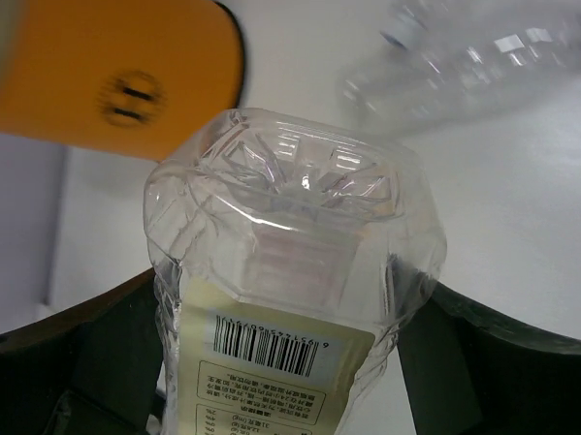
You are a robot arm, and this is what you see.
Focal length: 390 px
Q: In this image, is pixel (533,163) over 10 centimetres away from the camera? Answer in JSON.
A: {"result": true}
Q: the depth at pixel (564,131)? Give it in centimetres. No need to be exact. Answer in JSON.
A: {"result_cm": 30}
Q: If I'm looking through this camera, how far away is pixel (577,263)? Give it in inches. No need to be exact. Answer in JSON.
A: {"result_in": 12}
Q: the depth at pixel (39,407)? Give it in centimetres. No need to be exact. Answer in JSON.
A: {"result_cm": 7}
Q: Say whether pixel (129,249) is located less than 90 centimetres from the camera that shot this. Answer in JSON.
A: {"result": true}
